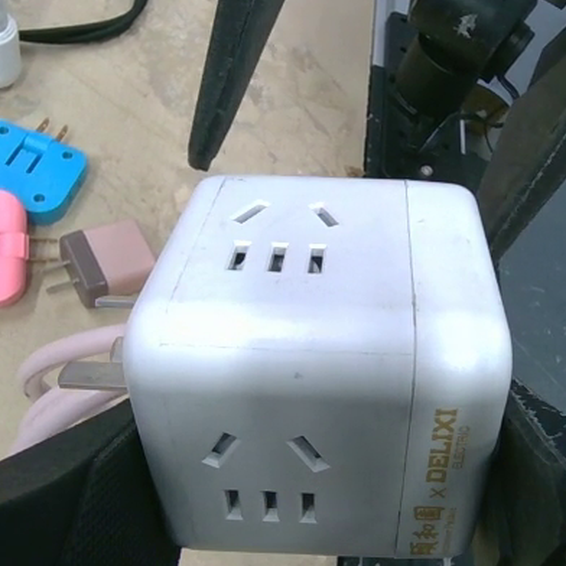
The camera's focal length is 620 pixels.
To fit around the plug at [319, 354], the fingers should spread 5.6 cm.
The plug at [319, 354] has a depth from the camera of 8.8 cm.
